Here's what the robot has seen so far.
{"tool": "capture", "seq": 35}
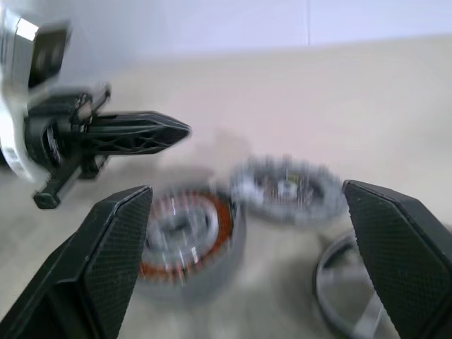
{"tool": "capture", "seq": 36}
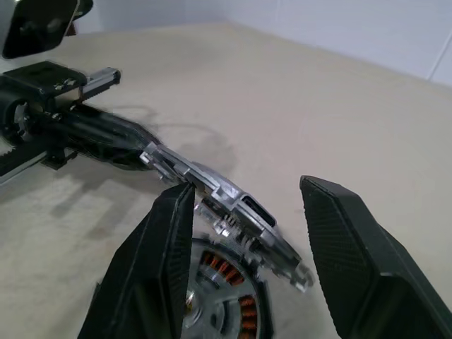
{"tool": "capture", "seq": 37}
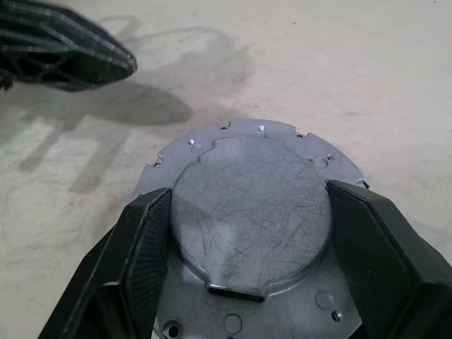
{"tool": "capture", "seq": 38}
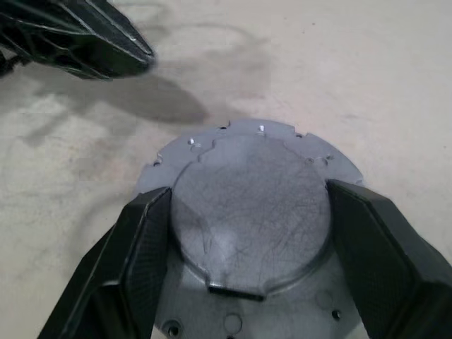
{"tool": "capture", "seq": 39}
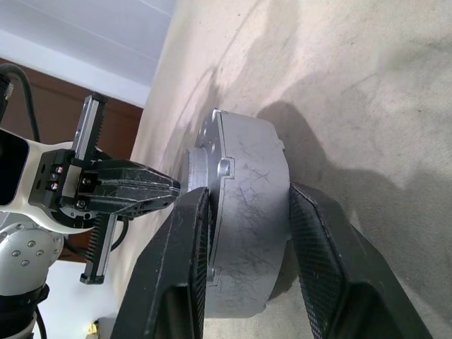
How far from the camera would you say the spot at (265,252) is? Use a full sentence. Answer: The spot at (265,252) appears at a camera distance of 0.092 metres.
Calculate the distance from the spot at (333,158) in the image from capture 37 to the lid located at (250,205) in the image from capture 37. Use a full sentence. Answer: A straight line from the spot at (333,158) in the image from capture 37 to the lid located at (250,205) in the image from capture 37 would be 0.045 metres long.
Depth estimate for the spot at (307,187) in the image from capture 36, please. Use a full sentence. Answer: The spot at (307,187) in the image from capture 36 is at a depth of 0.097 metres.
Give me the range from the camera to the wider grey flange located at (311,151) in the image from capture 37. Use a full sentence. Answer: The wider grey flange located at (311,151) in the image from capture 37 has a depth from the camera of 0.119 metres.
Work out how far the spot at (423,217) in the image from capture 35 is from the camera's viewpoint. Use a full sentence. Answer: The camera is separated from the spot at (423,217) in the image from capture 35 by 0.067 metres.
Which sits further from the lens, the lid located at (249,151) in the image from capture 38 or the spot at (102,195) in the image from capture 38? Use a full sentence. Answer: Of the spot at (102,195) in the image from capture 38 and the lid located at (249,151) in the image from capture 38, the more remote from the camera is the spot at (102,195) in the image from capture 38.
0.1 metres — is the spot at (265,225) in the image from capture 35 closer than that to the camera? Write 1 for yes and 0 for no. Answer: 0
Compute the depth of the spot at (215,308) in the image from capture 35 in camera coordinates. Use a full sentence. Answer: The estimated depth of the spot at (215,308) in the image from capture 35 from the camera is 0.164 metres.
